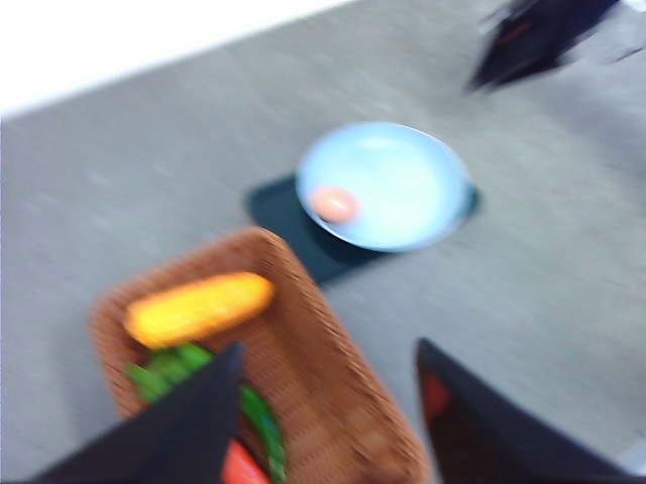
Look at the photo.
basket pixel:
303,354
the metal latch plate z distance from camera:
metal latch plate not found
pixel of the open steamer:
not found
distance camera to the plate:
60 cm
